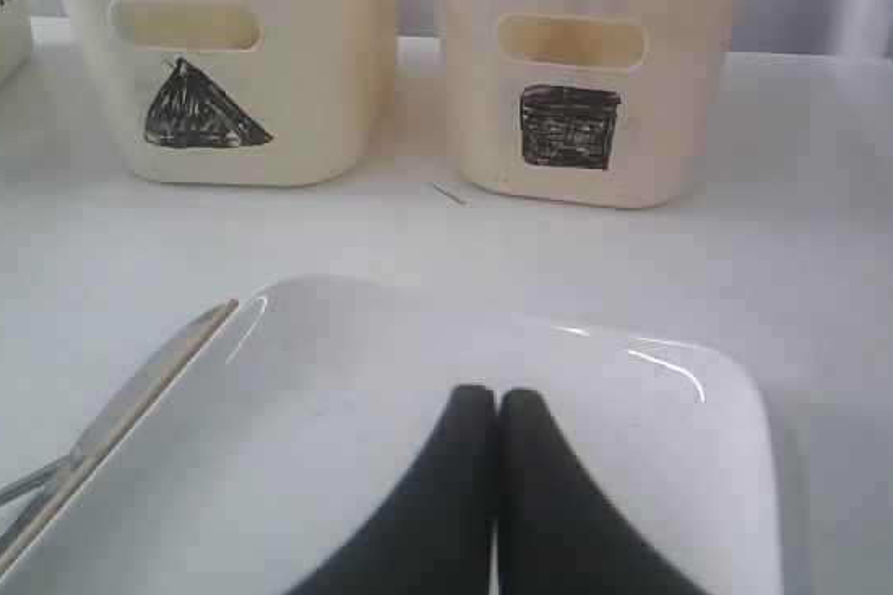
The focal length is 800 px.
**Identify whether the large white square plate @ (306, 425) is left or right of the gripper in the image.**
Left

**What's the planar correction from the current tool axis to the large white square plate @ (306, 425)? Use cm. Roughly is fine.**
8 centimeters to the left and 14 centimeters down

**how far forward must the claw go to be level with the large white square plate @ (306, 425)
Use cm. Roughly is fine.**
22 centimeters

